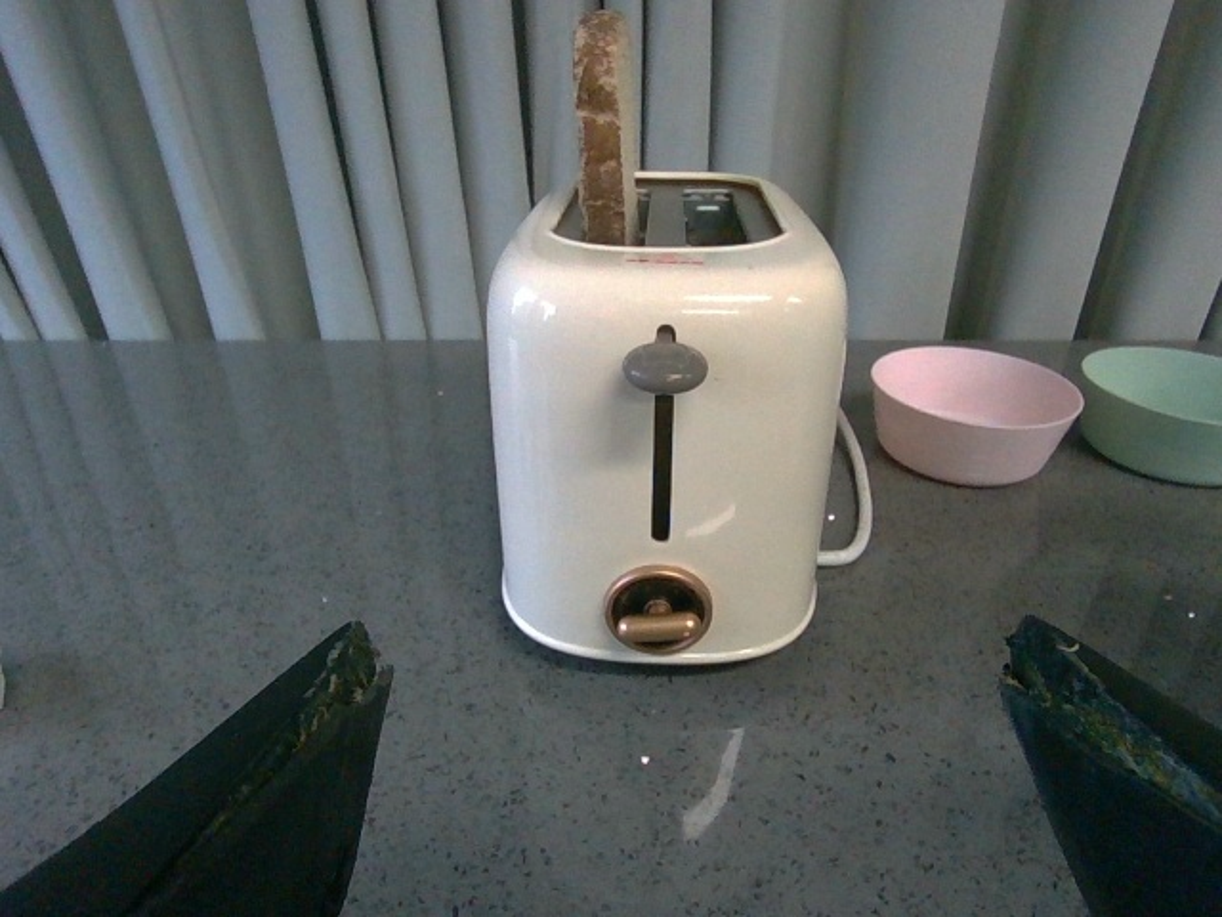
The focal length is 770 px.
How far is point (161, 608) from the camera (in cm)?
34.5
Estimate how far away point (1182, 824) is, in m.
0.071
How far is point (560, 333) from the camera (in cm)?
23.8
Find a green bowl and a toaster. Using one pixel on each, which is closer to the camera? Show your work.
Green bowl: at (1152, 415), depth ≈ 41.6 cm
Toaster: at (669, 367), depth ≈ 21.5 cm
Compare the depths: 21.5 < 41.6
Answer: toaster
